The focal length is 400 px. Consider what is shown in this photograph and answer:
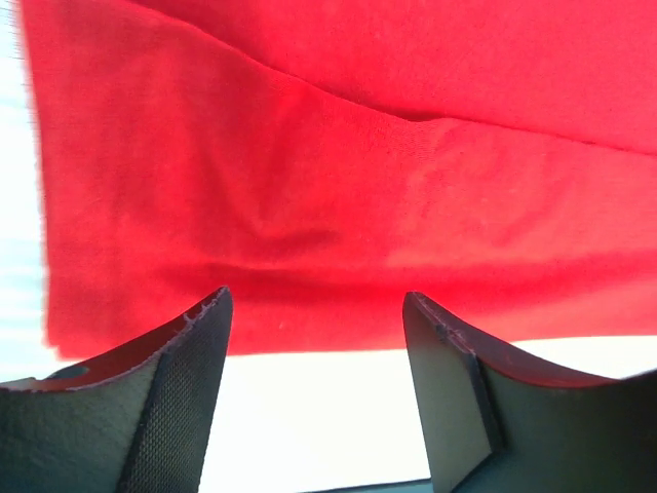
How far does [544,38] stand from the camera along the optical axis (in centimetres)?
16.0

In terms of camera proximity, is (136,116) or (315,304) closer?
(136,116)

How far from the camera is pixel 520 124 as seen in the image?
0.175 meters

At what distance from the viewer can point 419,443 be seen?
261 millimetres

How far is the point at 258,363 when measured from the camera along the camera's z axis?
0.652 ft

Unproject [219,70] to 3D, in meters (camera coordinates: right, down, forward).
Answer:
(-0.038, -0.061, 0.136)

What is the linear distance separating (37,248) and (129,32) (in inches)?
3.34

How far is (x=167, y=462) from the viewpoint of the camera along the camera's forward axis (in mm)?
86

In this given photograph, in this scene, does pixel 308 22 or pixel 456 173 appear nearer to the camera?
pixel 308 22

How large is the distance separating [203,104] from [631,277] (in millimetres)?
256

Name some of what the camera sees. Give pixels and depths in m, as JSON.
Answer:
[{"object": "red hem", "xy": [309, 319], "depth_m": 0.193}]

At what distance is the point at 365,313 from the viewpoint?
0.201 m

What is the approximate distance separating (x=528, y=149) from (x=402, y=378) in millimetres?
137

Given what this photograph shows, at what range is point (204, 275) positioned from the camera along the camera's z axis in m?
0.170

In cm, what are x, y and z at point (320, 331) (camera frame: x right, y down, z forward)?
(-0.4, 4.0, 19.8)

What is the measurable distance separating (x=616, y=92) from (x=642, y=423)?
18.8 cm

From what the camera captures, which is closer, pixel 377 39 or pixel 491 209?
pixel 377 39

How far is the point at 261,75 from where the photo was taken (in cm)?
14.0
